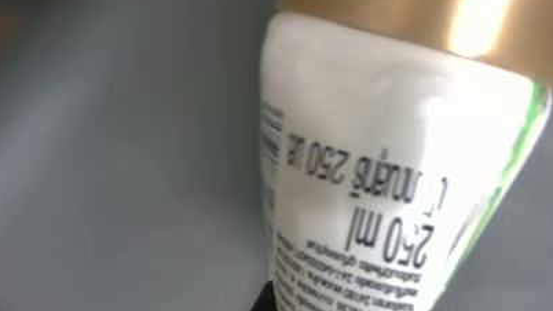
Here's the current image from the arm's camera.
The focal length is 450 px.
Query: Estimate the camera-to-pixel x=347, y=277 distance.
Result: around 58 millimeters
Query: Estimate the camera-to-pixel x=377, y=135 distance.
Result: around 56 millimeters
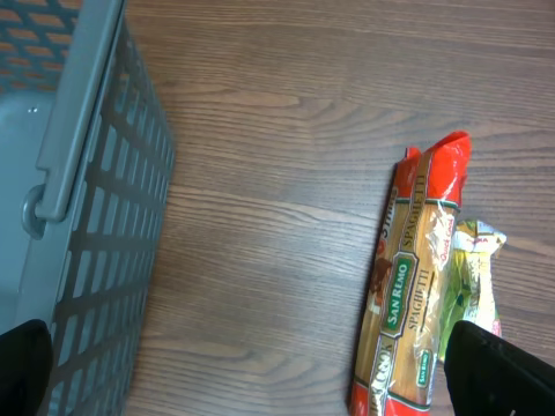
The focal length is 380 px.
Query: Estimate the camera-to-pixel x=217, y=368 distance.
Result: around 393 millimeters
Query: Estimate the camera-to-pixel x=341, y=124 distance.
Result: around 429 millimeters
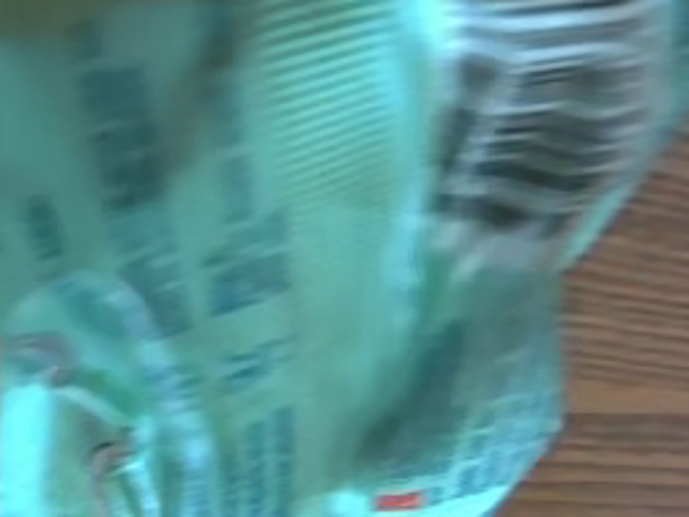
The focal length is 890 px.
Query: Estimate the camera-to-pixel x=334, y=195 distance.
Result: around 83 millimeters
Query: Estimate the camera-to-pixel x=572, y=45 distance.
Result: around 82 millimeters
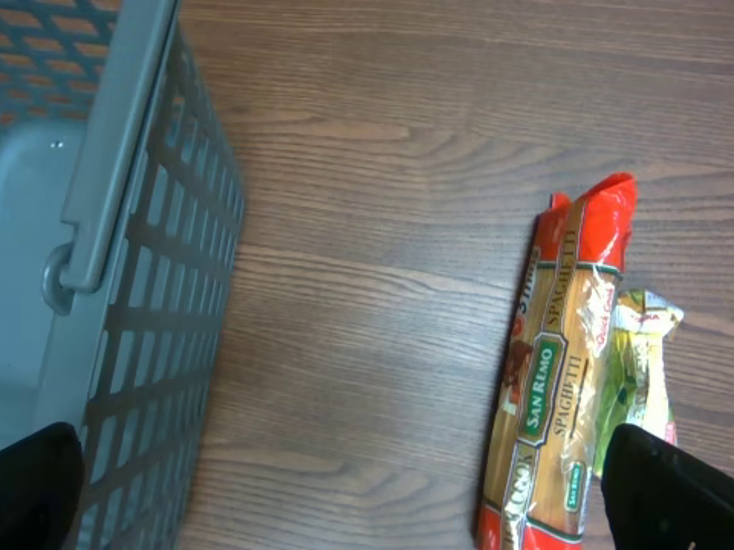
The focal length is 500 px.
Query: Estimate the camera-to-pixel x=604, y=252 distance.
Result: around 343 millimeters
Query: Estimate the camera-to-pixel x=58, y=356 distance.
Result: around 156 millimeters
